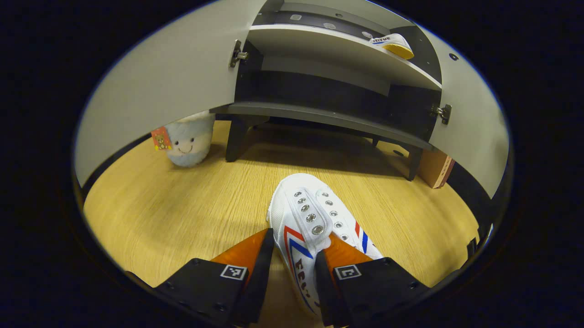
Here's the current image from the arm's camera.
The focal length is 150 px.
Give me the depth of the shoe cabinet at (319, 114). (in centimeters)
around 20.8 cm
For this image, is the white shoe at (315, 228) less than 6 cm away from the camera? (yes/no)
no
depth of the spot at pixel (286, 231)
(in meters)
around 0.132 m
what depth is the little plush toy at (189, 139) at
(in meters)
around 0.204 m
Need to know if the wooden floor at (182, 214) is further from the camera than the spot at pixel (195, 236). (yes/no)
yes
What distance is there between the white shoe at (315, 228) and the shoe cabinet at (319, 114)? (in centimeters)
around 17.9 cm
